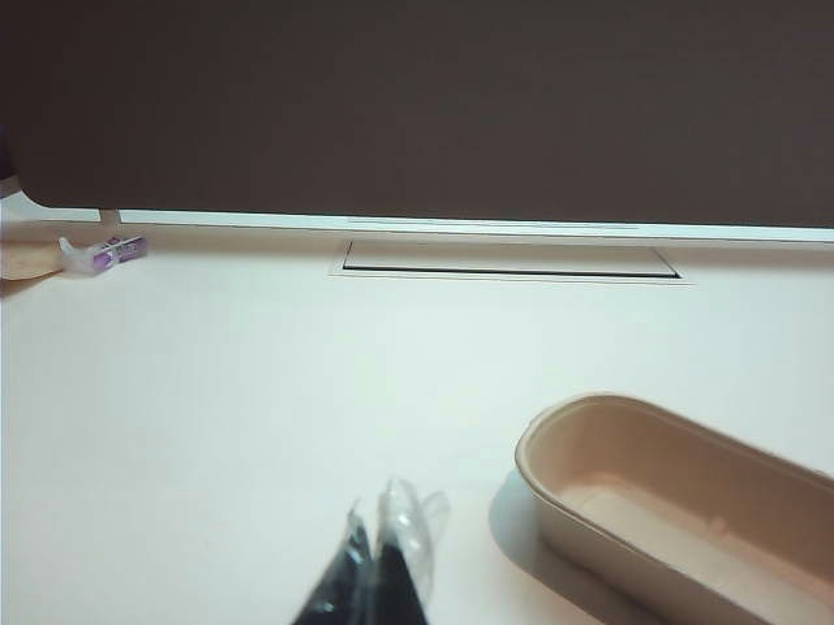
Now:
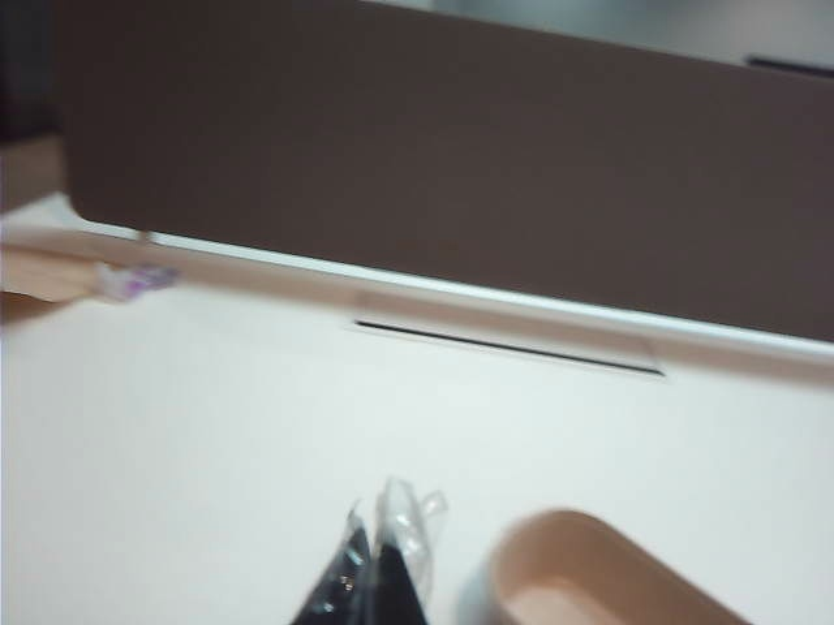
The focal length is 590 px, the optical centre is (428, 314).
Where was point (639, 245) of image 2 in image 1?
[635, 148]
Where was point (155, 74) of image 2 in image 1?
[94, 34]
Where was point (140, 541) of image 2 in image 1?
[121, 492]
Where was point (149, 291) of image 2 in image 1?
[118, 263]
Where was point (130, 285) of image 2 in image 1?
[98, 259]
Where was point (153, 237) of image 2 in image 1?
[119, 217]
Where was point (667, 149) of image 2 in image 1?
[651, 34]
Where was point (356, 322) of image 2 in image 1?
[342, 267]
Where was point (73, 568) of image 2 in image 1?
[45, 528]
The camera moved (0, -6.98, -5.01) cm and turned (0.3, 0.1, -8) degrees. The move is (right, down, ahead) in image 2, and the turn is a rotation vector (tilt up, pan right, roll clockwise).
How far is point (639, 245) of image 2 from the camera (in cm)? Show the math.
In image 1: (635, 148)
Lens distortion: small
With the camera's turn undone = (635, 148) rotated by (-0.3, -0.1, 8) degrees = (654, 182)
Parallax in y = 182 - 245 = -63 px
Pixels from centre = 182 - 314 = -132 px
Depth = (focal length * move down - pixels from centre * move ahead) / parallax = (590 * (-6.98) - (-132) * (-5.01)) / (-63) = (-4118.2 - 661.32) / (-63) = -4779.52 / (-63) = 75.9 cm
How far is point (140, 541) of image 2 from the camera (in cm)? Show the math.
In image 1: (121, 492)
Lens distortion: small
With the camera's turn undone = (121, 492) rotated by (-0.3, -0.1, 8) degrees = (97, 451)
Parallax in y = 451 - 541 = -90 px
Pixels from centre = 451 - 314 = 137 px
Depth = (focal length * move down - pixels from centre * move ahead) / parallax = (590 * (-6.98) - 137 * (-5.01)) / (-90) = (-4118.2 - (-686.37)) / (-90) = -3431.83 / (-90) = 38.1 cm
